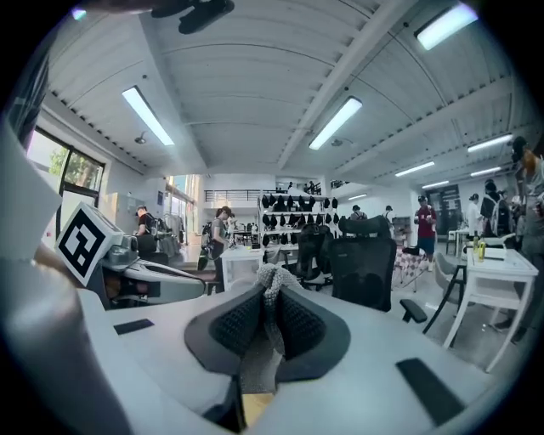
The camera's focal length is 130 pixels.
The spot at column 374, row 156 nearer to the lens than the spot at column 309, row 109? Nope.
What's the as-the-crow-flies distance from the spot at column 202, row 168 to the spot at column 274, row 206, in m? Around 2.11 m.
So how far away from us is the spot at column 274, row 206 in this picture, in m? Around 2.87 m.
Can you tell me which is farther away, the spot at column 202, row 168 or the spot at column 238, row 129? The spot at column 202, row 168.
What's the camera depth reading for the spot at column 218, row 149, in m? Around 2.56 m.
